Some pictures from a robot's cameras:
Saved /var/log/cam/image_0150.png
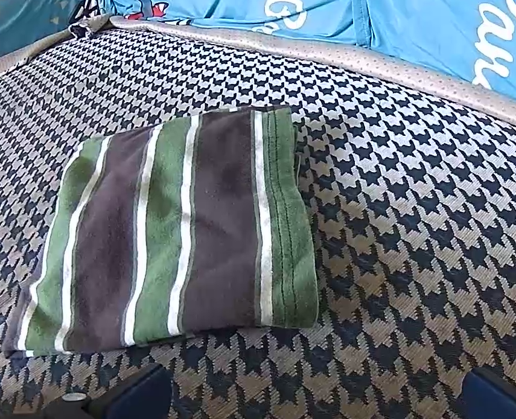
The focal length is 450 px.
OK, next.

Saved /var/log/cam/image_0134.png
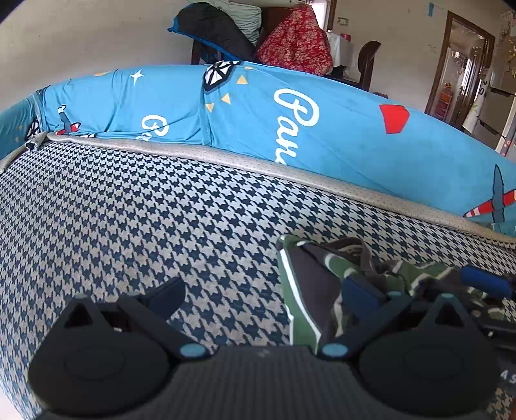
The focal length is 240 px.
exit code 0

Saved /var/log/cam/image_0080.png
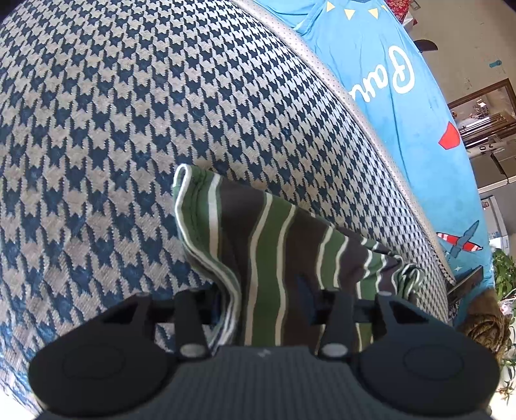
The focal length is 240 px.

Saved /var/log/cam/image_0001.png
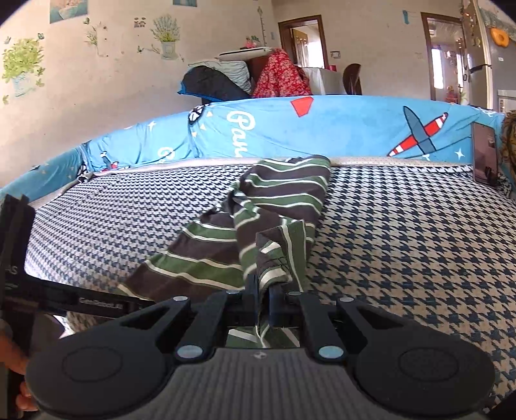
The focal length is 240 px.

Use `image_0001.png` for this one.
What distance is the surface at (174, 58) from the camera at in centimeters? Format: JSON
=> {"result_cm": 159.9}
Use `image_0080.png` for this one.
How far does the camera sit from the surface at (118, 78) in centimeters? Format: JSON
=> {"result_cm": 15.0}
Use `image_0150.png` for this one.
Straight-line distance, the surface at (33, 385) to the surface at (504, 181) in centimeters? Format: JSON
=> {"result_cm": 34.8}
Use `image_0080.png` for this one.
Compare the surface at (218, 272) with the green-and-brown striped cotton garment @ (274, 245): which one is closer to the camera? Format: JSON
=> {"result": "surface at (218, 272)"}
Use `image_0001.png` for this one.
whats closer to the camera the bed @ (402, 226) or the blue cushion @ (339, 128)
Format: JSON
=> {"result": "bed"}
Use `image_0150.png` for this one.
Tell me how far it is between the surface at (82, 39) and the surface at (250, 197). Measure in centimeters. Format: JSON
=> {"result_cm": 72.7}
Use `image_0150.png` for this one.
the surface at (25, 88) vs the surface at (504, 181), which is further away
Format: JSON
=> {"result": "surface at (25, 88)"}
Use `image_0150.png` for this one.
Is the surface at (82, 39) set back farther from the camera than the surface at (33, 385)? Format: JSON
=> {"result": true}
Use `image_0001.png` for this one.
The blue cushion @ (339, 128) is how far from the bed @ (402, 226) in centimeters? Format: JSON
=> {"result_cm": 34.1}
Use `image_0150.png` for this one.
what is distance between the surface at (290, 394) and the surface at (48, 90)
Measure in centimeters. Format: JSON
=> {"result_cm": 62.1}
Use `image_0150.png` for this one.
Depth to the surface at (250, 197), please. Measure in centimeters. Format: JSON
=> {"result_cm": 28.5}
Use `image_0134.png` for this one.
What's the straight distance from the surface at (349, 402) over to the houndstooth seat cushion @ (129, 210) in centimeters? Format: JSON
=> {"result_cm": 36.3}
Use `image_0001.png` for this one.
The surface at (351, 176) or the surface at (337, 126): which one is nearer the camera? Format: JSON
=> {"result": "surface at (351, 176)"}
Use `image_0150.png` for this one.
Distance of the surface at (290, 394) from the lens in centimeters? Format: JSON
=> {"result_cm": 20.9}
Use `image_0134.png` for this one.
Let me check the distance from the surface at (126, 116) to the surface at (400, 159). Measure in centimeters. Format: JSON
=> {"result_cm": 58.4}
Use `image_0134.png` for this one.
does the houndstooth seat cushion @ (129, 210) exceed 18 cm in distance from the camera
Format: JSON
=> {"result": true}
